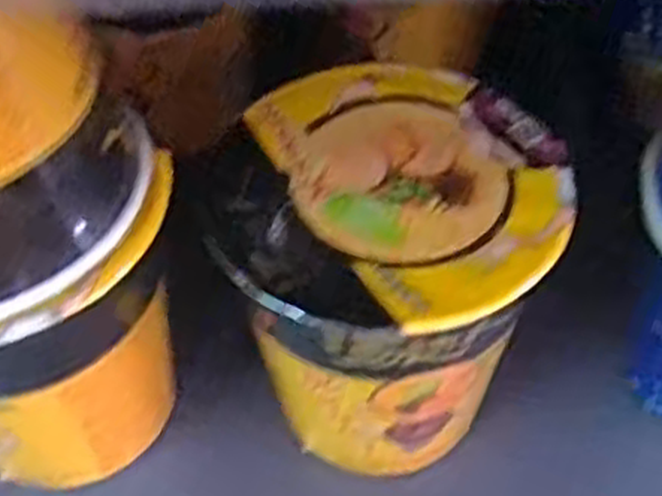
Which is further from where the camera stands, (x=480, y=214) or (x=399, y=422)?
(x=399, y=422)

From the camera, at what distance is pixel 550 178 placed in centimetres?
27.1

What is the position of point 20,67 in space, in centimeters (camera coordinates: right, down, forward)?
(-7.2, -4.2, 21.4)

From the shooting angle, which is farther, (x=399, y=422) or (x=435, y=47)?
(x=435, y=47)

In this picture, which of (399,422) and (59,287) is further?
(399,422)

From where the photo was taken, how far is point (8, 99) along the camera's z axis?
0.213 meters

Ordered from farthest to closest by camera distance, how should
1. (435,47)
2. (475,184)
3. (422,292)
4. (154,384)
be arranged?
1. (435,47)
2. (154,384)
3. (475,184)
4. (422,292)

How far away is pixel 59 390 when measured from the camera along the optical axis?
28.1 centimetres

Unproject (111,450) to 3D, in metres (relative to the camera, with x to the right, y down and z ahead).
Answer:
(-0.077, 0.071, 0.324)

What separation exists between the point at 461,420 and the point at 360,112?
114mm

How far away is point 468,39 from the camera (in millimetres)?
428

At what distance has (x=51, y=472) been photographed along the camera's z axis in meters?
0.324

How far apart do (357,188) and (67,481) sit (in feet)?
0.512

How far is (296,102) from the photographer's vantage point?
0.976 ft

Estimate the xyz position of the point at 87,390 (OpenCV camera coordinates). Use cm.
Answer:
(-7.6, 4.5, 28.8)

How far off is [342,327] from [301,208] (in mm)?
39

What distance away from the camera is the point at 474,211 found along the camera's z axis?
267 mm

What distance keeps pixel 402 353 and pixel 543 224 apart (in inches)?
2.13

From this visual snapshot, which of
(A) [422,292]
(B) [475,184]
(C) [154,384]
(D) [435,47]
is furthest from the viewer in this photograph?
(D) [435,47]

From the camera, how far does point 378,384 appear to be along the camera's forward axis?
27.7cm

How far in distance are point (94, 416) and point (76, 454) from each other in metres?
0.025

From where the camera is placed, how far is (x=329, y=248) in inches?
10.34

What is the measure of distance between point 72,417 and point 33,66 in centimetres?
12.3
